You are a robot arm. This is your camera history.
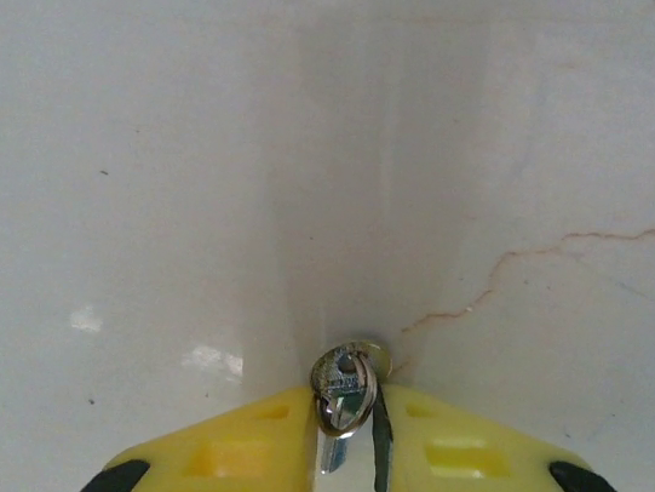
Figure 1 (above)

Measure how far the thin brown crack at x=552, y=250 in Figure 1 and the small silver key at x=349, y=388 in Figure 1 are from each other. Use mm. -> 43
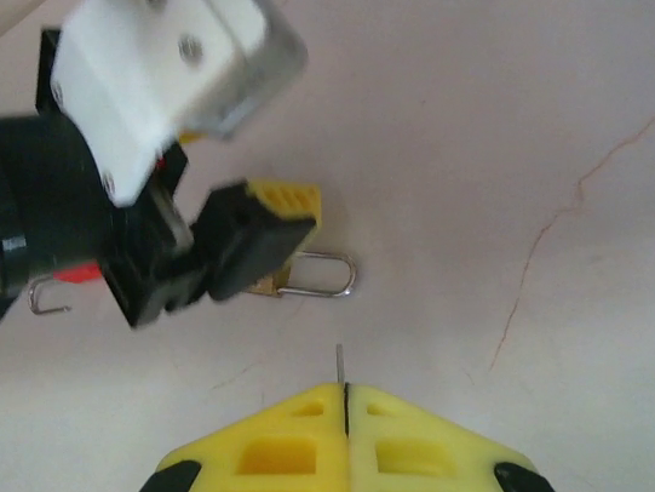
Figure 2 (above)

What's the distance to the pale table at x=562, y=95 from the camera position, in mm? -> 211
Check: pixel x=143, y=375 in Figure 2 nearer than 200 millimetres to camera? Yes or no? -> no
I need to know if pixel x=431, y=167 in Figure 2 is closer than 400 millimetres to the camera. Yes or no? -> yes
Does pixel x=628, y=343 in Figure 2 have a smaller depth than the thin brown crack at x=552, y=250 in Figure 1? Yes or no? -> no
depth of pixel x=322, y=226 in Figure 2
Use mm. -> 266
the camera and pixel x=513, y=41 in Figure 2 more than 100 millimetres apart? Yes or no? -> yes
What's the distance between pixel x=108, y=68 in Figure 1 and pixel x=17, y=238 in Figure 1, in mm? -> 37
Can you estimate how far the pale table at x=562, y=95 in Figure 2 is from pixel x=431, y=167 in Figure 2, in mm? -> 67
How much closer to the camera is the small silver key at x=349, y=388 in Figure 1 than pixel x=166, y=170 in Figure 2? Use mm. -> 88
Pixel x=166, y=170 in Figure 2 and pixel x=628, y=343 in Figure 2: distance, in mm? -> 183
